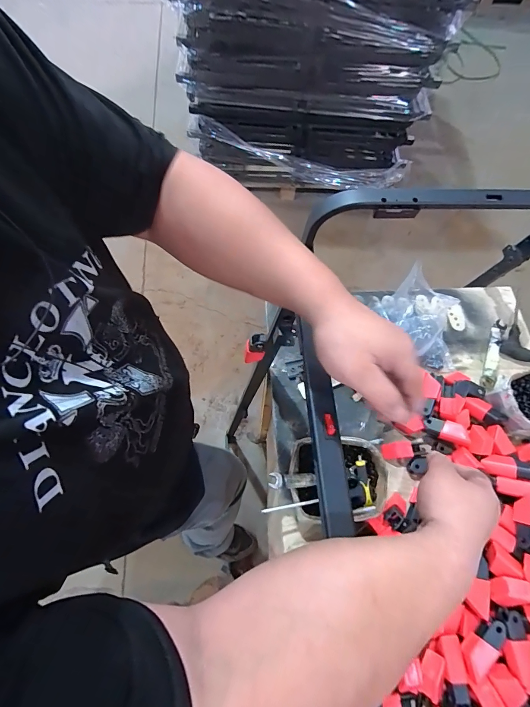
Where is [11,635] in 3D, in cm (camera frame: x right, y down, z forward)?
(-12.6, 14.1, 16.7)

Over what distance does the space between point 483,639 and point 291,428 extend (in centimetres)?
43.4

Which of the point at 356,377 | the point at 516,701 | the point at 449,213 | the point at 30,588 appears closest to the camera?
the point at 30,588

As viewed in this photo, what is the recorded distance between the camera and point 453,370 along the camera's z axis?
745mm

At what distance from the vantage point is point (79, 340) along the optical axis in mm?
278

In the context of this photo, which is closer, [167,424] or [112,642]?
[112,642]

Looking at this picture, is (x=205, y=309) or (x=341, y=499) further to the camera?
(x=205, y=309)

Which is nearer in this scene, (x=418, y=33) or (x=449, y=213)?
(x=418, y=33)

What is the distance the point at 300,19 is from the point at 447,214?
56.23 inches

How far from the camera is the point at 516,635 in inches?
20.07

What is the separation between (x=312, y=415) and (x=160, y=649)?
22.9 cm

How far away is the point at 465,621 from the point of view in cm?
53.2

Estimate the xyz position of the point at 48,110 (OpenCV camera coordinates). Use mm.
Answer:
(-152, -170, 235)

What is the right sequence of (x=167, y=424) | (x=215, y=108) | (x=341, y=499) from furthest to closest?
(x=215, y=108) > (x=167, y=424) > (x=341, y=499)

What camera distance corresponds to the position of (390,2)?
1.196 metres

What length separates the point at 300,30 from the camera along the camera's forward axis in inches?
50.41

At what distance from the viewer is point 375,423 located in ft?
2.292

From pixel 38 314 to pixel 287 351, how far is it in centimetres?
55.5

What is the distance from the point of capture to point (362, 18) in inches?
48.55

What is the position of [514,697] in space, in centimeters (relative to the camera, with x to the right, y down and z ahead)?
(36.4, 50.2, 49.0)

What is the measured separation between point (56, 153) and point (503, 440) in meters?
0.792

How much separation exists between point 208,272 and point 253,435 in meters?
1.153

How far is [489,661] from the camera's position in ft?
1.656
